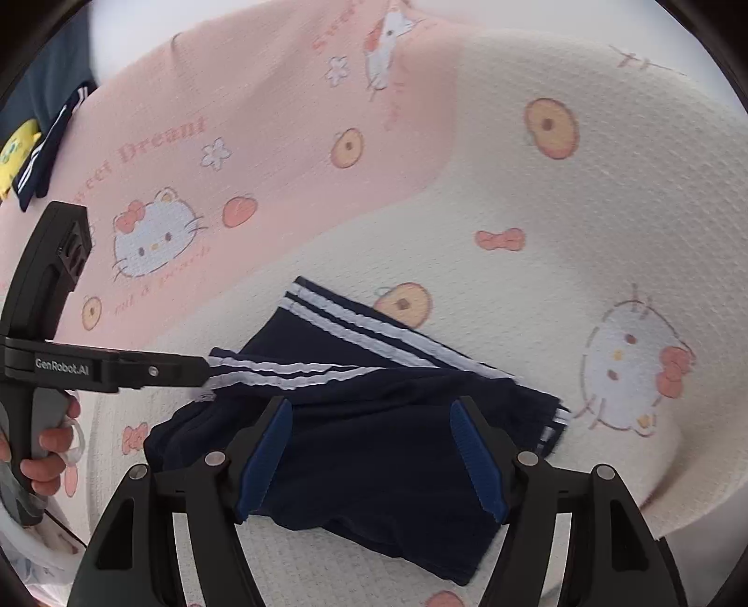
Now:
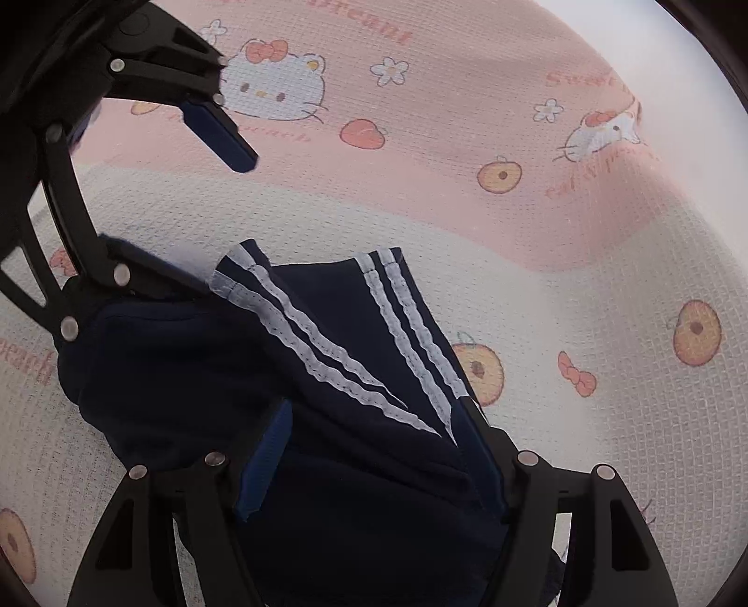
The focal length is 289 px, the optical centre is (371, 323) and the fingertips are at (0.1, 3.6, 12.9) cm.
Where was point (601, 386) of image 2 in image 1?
[528, 230]
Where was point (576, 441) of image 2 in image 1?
[531, 290]
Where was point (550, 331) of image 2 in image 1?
[459, 225]
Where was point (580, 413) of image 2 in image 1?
[523, 265]
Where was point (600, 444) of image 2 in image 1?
[559, 274]
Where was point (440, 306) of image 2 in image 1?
[353, 285]
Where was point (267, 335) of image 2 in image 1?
[251, 387]
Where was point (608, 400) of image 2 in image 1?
[540, 236]
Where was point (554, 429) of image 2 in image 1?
[500, 297]
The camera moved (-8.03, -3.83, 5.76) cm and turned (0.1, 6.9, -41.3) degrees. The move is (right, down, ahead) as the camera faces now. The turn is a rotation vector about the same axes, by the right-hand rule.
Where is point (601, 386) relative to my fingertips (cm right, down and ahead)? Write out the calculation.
Match in image 1: (528, 230)
Lens distortion: too large to triangulate
Depth by eye: about 22.1 cm
Right of the camera: about 23.7 cm
Down from the camera: about 6.5 cm
Offset = (right, down, depth) - fingertips = (23.7, 6.5, 22.1) - (0.1, 3.6, 12.9) = (23.6, 2.9, 9.2) cm
Is that point where the fingertips would close? no
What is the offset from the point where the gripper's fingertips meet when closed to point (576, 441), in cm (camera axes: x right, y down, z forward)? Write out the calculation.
Match in image 1: (531, 290)
Lens distortion: too large to triangulate
Depth by eye: about 21.8 cm
Right of the camera: about 20.7 cm
Down from the camera: about 11.8 cm
Offset = (right, down, depth) - fingertips = (20.7, 11.8, 21.8) - (0.1, 3.6, 12.9) = (20.6, 8.2, 8.9) cm
Is that point where the fingertips would close? no
